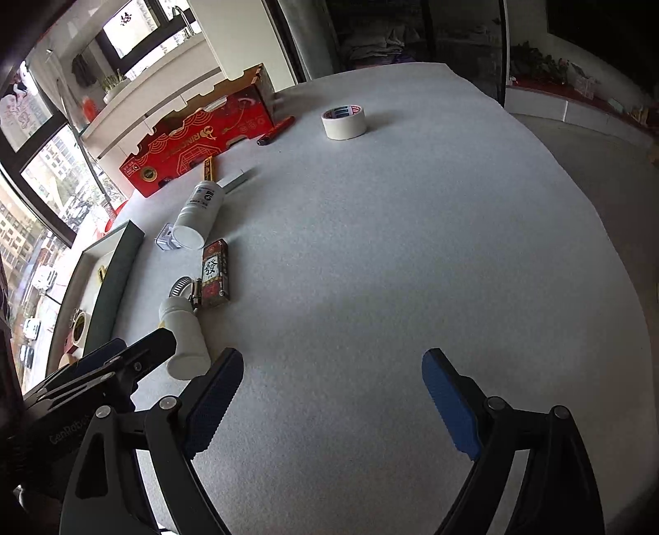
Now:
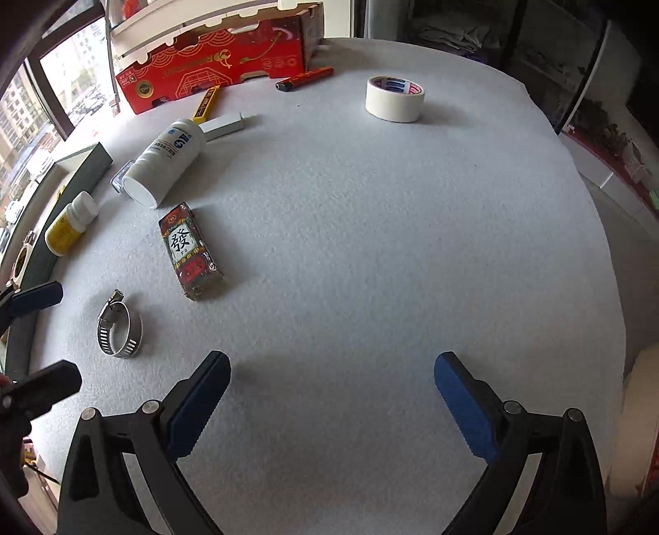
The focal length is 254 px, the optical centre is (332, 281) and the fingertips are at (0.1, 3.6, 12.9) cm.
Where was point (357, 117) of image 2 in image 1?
[323, 145]
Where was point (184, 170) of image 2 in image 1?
[216, 216]
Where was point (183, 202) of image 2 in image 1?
[220, 239]
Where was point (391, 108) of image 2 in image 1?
[345, 129]
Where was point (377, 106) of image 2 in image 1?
[334, 132]
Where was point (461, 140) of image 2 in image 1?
[406, 135]
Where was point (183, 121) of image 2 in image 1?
[203, 183]
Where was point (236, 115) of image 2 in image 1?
[237, 171]
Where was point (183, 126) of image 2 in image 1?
[205, 185]
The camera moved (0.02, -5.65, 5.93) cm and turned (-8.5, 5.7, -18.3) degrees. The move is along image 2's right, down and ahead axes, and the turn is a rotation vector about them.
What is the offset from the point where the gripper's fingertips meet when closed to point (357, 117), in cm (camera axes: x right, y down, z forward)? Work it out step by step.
Match in image 1: (323, 145)
Lens distortion: too large to triangulate
Depth ≈ 19.1 cm
Right of the camera ≈ 2.2 cm
Down from the camera ≈ -14.5 cm
From the fingertips = (right, down, depth) − fingertips = (2.2, -14.5, 19.1) − (0.1, 3.6, 12.9) = (2.1, -18.1, 6.2) cm
Is that point where the fingertips would close? no
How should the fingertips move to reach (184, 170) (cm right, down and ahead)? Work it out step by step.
Match in image 1: (216, 216)
Lens distortion: too large to triangulate
Depth ≈ 16.1 cm
Right of the camera ≈ -11.6 cm
Down from the camera ≈ -8.7 cm
From the fingertips = (right, down, depth) − fingertips = (-11.6, -8.7, 16.1) − (0.1, 3.6, 12.9) = (-11.7, -12.3, 3.2) cm
Is that point where the fingertips would close? no
